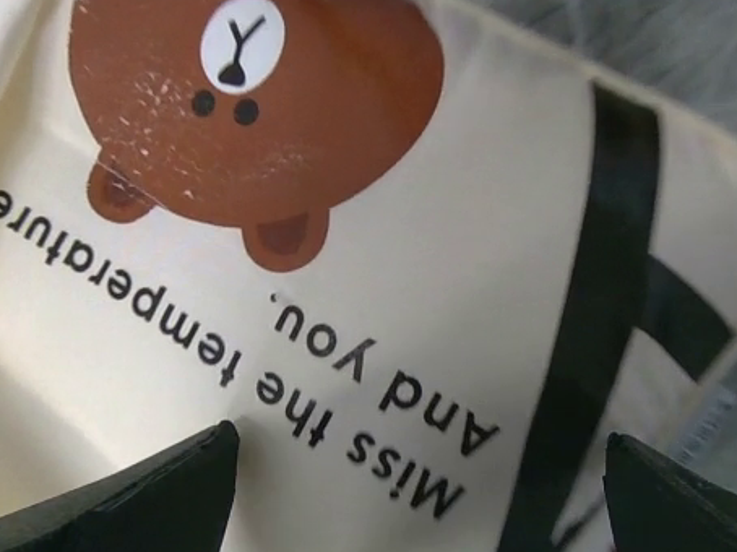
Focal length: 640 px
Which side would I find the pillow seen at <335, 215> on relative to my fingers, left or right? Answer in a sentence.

The pillow seen at <335, 215> is positioned to the gripper's left.

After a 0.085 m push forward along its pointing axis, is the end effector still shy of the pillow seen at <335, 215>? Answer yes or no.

no

